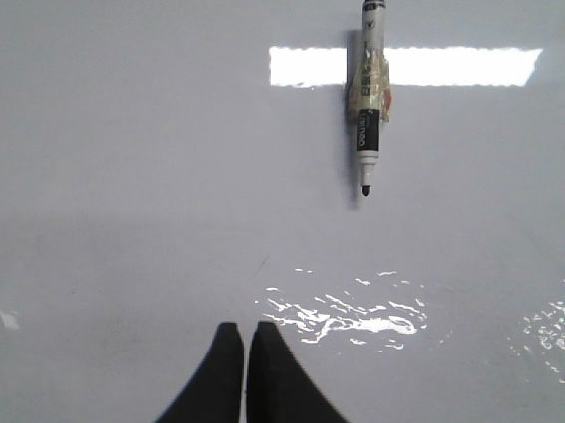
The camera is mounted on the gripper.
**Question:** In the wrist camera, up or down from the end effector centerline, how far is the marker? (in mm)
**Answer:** Up: 32 millimeters

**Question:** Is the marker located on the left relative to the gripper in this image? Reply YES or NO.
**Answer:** NO

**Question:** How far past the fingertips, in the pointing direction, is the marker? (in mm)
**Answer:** 227 millimeters

